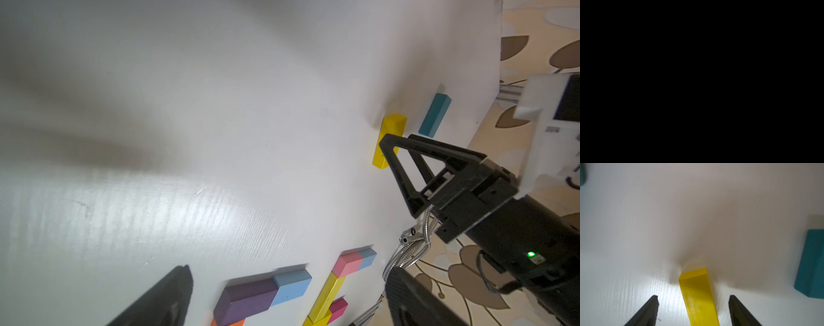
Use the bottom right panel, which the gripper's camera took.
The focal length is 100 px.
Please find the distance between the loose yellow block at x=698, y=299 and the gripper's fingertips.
0.8 cm, roughly.
